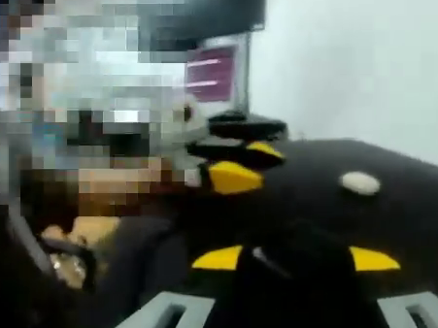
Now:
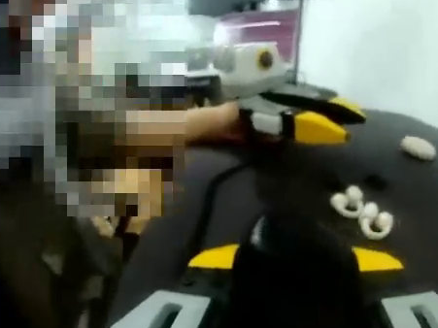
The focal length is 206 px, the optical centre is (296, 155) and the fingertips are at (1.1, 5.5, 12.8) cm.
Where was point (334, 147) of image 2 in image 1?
[259, 194]
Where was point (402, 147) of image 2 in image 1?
[341, 184]
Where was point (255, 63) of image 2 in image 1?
[177, 118]
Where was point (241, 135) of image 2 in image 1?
[172, 190]
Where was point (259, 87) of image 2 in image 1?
[182, 141]
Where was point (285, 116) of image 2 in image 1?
[202, 169]
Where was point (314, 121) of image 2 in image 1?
[227, 171]
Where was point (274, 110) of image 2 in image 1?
[193, 163]
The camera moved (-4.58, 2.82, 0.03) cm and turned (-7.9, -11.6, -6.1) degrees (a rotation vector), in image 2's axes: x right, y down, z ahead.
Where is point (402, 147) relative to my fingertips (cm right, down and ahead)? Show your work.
In image 1: (341, 184)
Lens distortion: too large to triangulate
Depth by eye ≈ 31.1 cm
Right of the camera ≈ 17.6 cm
Down from the camera ≈ -1.4 cm
From the fingertips = (right, down, depth) − fingertips = (17.6, -1.4, 31.1) − (1.1, 5.5, 12.8) = (16.5, -6.9, 18.3) cm
Between the fingers? no
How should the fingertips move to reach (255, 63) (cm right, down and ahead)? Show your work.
In image 1: (177, 118)
Lens distortion: too large to triangulate
Depth by eye ≈ 22.6 cm
Right of the camera ≈ -4.9 cm
Down from the camera ≈ -11.0 cm
From the fingertips = (right, down, depth) − fingertips = (-4.9, -11.0, 22.6) − (1.1, 5.5, 12.8) = (-6.0, -16.5, 9.8) cm
Between the fingers? no
